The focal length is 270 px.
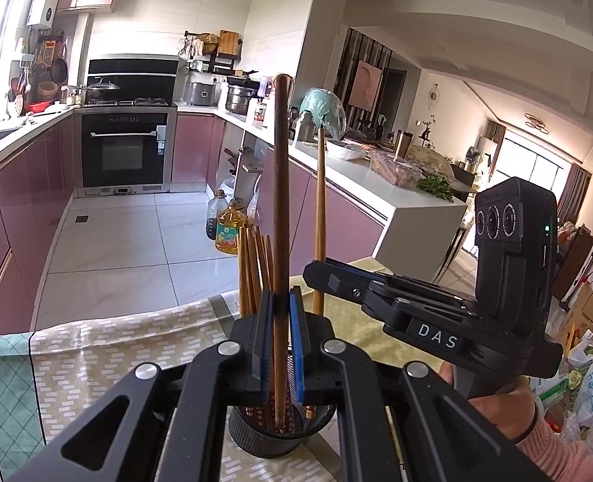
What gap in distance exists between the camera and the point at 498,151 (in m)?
5.31

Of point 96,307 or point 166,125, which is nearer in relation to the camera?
point 96,307

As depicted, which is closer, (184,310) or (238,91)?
(184,310)

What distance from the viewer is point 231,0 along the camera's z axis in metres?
1.86

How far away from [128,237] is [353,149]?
4.897ft

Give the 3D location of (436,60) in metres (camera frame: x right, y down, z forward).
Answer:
(2.402, -2.935, 3.280)

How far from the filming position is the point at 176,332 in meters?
0.31

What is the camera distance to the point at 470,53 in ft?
7.83

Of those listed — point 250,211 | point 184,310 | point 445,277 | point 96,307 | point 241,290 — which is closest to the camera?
point 241,290

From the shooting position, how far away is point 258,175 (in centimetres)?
167.8

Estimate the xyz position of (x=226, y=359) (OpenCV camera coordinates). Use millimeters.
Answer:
(-20, 36, 73)

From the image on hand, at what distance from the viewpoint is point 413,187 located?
0.96m

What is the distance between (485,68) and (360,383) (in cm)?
455.8

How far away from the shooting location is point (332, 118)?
5.181 ft

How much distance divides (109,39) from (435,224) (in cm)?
291.3

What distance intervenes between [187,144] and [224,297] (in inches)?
82.18

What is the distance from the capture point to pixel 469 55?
2.44m

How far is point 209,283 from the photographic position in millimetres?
1449

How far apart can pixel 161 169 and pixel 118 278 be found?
3.900ft

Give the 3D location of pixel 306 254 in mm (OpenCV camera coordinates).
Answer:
(45, 57, 1140)

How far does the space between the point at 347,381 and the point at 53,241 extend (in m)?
1.90

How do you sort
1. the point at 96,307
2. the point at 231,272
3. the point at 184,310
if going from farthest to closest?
the point at 231,272
the point at 96,307
the point at 184,310
